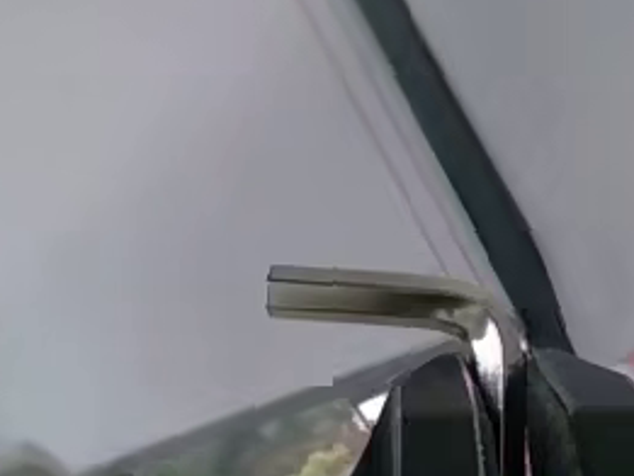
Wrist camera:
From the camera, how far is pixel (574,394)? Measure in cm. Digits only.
7.8
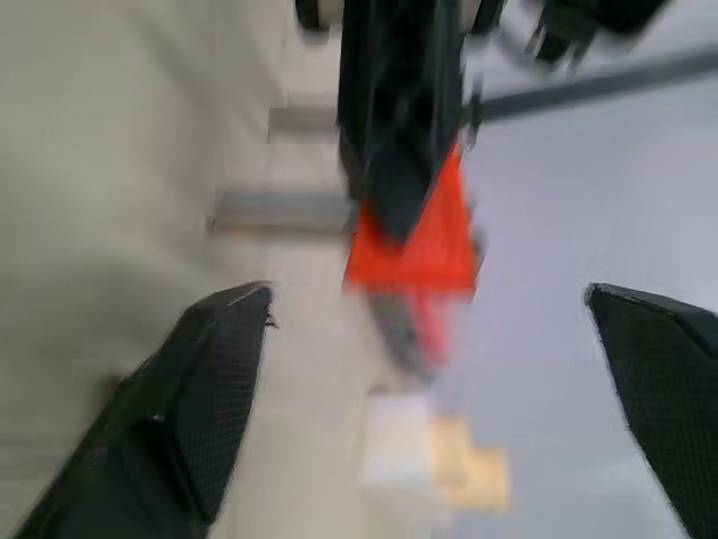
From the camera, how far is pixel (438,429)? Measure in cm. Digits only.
39.4
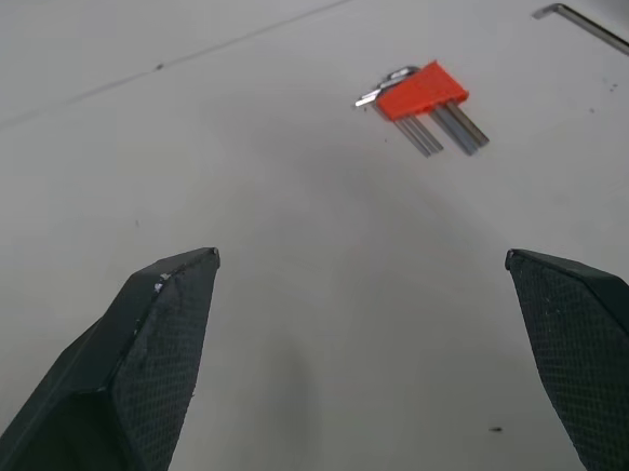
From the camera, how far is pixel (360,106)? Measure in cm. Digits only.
23.9
